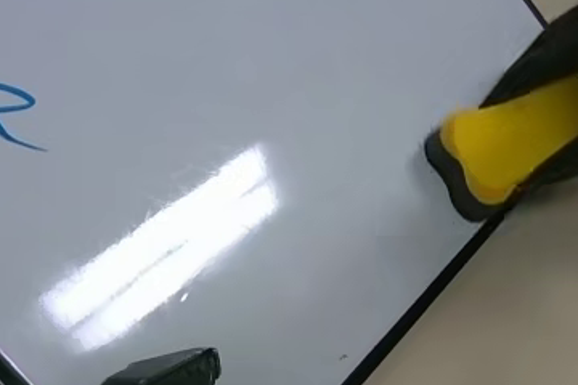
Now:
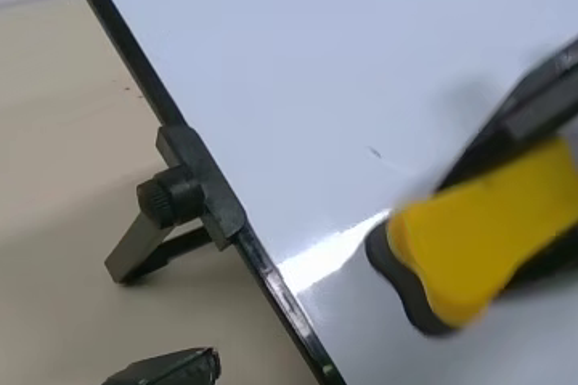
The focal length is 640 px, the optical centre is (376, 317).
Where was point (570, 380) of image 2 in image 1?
[309, 320]
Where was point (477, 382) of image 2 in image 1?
[196, 341]
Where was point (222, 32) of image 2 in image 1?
out of view
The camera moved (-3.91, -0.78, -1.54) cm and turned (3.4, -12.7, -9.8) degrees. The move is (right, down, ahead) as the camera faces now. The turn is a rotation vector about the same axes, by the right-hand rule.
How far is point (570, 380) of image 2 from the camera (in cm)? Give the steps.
Same point in image 1: (309, 320)
Lens distortion: small
With the camera's turn undone = (309, 320) rotated by (-3.4, 12.7, 9.8) degrees = (448, 359)
Parallax in x = 448 - 570 = -122 px
Pixels from centre = 448 - 376 = 72 px
Depth = (focal length × move right - pixels from centre × move ahead) / parallax = (640 × (-3.91) - 72 × (-1.54)) / (-122) = (-2502.4 - (-110.88)) / (-122) = -2391.52 / (-122) = 19.6 cm
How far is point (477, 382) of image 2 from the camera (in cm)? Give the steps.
Same point in image 1: (196, 341)
Lens distortion: small
With the camera's turn undone = (196, 341) rotated by (-3.4, 12.7, 9.8) degrees = (337, 359)
Parallax in x = 337 - 477 = -140 px
Pixels from centre = 337 - 376 = -39 px
Depth = (focal length × move right - pixels from centre × move ahead) / parallax = (640 × (-3.91) - (-39) × (-1.54)) / (-140) = (-2502.4 - 60.06) / (-140) = -2562.46 / (-140) = 18.3 cm
